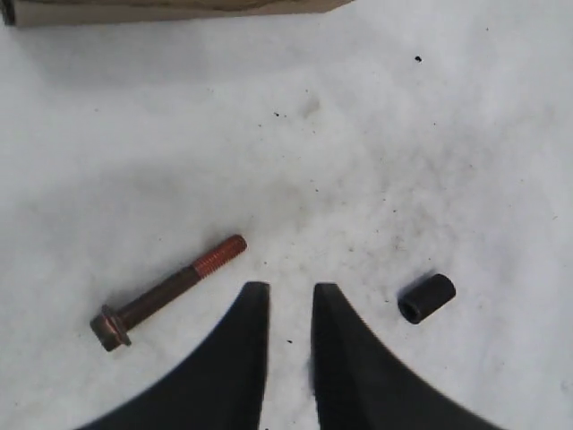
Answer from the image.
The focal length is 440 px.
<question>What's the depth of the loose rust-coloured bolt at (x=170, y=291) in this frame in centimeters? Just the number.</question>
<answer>18.7</answer>
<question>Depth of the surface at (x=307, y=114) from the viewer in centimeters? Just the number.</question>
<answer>23.0</answer>
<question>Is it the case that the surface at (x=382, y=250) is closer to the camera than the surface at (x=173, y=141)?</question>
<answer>no</answer>
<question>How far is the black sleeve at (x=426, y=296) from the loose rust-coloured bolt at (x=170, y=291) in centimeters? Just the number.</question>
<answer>15.7</answer>
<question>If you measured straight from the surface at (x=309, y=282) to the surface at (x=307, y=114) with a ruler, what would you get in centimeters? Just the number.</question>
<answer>9.0</answer>
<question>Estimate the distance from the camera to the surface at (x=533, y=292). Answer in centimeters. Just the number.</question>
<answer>34.3</answer>
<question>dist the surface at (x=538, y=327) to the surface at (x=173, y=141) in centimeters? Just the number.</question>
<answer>31.8</answer>
